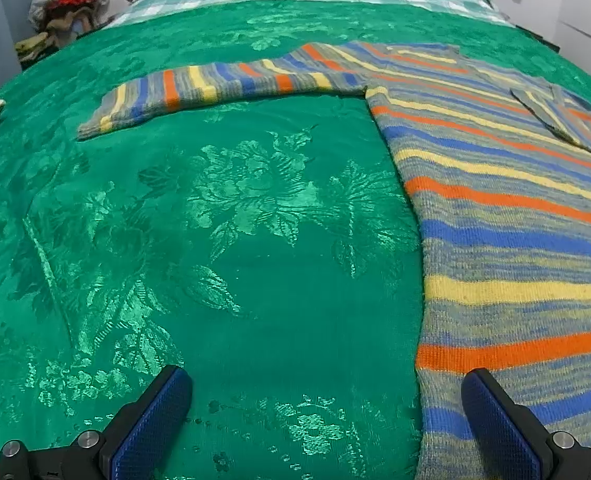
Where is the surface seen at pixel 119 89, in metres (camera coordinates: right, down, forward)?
(-0.177, -0.153, 0.261)

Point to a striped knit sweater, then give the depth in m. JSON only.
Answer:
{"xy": [539, 225], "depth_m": 0.123}

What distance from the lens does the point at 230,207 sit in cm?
14.4

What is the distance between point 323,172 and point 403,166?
0.040 m

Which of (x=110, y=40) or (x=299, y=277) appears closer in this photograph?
(x=299, y=277)

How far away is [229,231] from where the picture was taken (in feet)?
0.440

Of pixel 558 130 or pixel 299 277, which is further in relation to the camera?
pixel 558 130

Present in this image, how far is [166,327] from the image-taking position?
0.349ft

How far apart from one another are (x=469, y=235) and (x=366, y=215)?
45mm

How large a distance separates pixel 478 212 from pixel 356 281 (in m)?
0.068

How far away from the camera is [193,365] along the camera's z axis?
0.097 meters

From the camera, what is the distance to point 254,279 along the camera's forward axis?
118 millimetres

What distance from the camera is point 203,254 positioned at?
0.416 ft

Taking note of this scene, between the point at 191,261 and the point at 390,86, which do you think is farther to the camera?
the point at 390,86

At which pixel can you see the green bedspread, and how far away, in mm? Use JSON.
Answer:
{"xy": [225, 246], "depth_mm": 129}

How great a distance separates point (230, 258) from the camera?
12.5 cm

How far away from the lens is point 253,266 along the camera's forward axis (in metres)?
0.122

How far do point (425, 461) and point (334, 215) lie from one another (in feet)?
0.335

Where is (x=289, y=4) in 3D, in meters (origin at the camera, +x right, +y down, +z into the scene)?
(-0.031, -0.611, 0.668)
